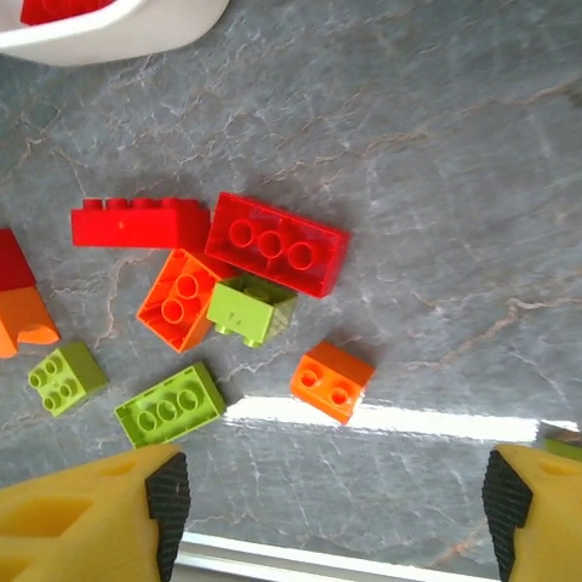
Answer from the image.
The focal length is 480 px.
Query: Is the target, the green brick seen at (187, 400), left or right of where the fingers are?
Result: left
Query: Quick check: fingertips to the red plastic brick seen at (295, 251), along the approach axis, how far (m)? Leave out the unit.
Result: 0.137
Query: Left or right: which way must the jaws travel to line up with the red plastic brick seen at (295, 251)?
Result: left
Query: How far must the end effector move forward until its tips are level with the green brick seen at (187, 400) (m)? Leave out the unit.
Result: 0.142
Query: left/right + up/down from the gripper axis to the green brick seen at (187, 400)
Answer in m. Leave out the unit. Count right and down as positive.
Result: (-0.083, 0.101)
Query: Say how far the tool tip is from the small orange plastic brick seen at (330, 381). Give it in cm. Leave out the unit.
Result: 12.3
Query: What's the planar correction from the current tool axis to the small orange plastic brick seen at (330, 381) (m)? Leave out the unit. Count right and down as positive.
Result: (-0.002, 0.061)
